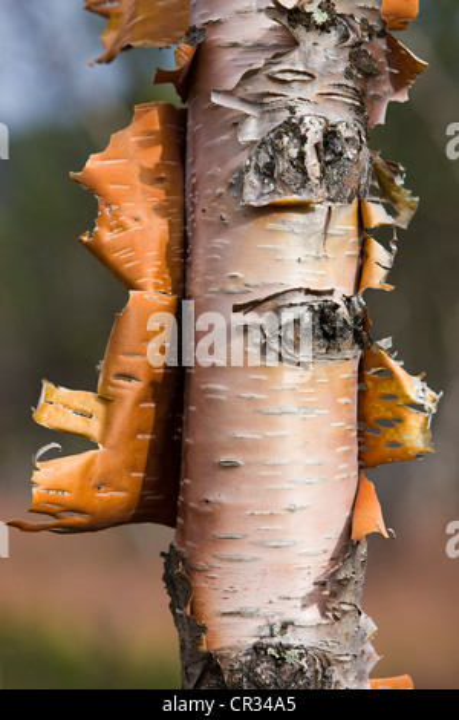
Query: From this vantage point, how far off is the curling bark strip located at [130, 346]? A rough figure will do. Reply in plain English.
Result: Depth: 54cm.
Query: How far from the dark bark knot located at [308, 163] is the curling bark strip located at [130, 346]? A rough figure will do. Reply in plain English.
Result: Roughly 12cm in a straight line.
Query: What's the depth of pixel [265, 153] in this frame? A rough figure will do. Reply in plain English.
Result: 50cm from the camera.
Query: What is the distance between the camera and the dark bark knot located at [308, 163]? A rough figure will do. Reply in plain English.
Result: That's 50cm.
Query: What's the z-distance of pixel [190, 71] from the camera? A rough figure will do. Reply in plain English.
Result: The depth is 53cm.
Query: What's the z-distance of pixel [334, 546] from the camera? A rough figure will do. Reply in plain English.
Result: 50cm from the camera.
